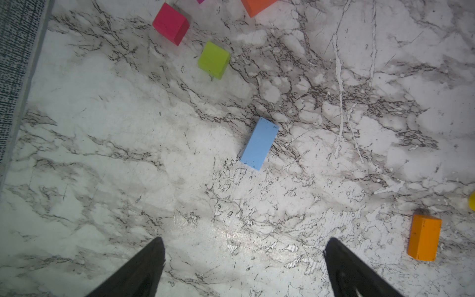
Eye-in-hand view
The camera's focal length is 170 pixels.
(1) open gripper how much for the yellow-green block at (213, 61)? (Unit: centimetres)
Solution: around 3.3 cm
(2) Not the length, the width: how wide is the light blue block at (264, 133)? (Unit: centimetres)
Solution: around 2.8 cm
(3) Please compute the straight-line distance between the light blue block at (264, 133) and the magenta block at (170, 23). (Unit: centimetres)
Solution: around 16.9 cm
